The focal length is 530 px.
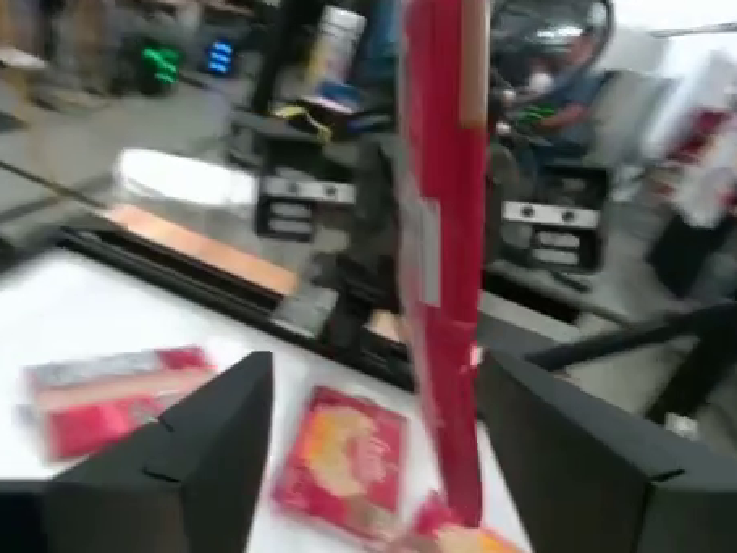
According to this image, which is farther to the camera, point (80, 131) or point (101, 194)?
point (80, 131)

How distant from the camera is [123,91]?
4273 millimetres

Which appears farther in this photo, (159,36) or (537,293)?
(159,36)

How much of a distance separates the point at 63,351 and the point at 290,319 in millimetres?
244

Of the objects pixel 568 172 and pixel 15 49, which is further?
pixel 15 49

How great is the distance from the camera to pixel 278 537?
380 mm

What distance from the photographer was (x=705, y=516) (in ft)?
0.172

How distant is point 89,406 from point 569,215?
14.78 inches

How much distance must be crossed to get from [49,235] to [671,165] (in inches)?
217.62

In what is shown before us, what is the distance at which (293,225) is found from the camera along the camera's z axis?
11.63 inches

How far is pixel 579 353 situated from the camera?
0.575 meters

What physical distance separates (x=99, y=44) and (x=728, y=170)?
4.584 metres

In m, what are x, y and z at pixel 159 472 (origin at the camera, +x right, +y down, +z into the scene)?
(-0.024, 0.022, 0.057)

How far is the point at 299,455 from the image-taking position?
44.4cm

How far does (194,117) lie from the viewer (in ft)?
14.395

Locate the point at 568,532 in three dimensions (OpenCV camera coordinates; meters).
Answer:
(0.028, 0.036, 0.075)

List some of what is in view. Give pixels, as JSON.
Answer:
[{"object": "red bag", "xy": [442, 217]}]

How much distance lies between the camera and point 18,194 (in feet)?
7.426
